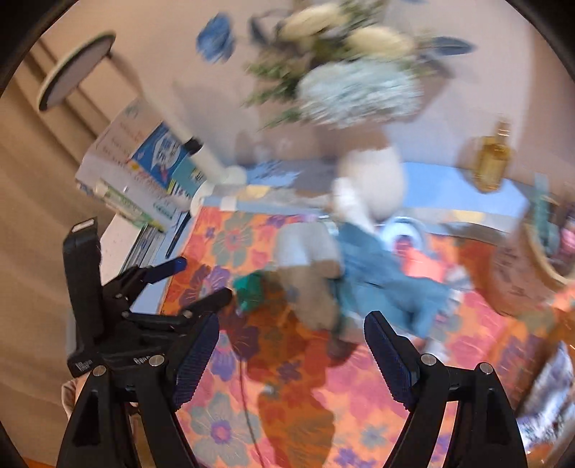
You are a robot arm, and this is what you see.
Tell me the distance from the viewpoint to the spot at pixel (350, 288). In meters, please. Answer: about 0.19 m
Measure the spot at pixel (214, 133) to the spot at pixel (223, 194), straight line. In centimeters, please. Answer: about 16 cm
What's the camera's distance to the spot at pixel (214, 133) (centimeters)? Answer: about 43 cm
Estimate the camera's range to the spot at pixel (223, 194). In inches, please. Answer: about 17 in
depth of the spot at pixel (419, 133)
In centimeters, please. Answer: about 27 cm
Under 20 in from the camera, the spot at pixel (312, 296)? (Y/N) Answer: Y
